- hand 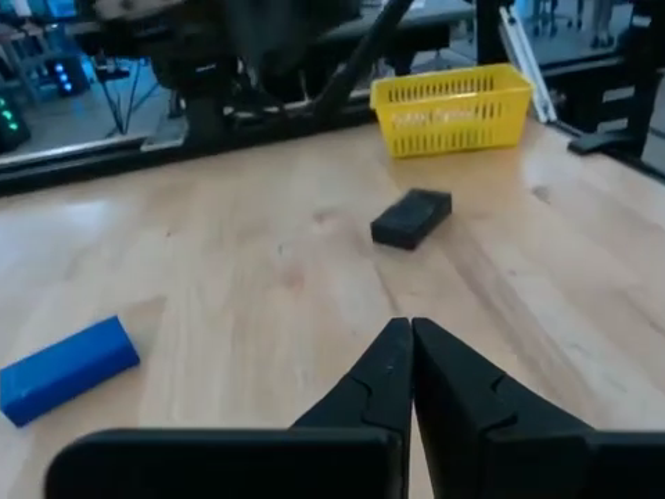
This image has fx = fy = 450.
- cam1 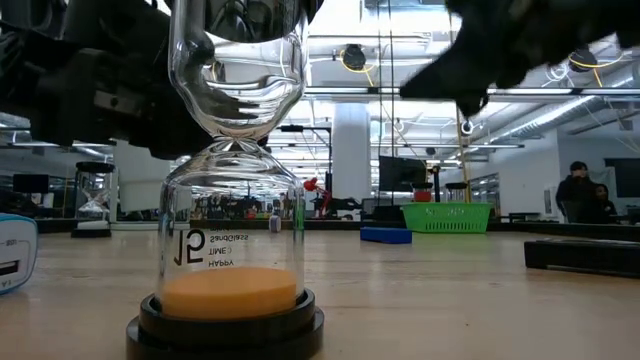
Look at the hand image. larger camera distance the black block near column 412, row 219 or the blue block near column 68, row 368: The black block
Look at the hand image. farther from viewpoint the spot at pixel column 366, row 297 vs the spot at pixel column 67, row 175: The spot at pixel column 67, row 175
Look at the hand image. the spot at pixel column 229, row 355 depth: 24.8 centimetres
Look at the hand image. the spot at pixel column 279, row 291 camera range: 29.0 centimetres
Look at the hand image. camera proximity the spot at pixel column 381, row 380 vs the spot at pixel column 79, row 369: The spot at pixel column 381, row 380
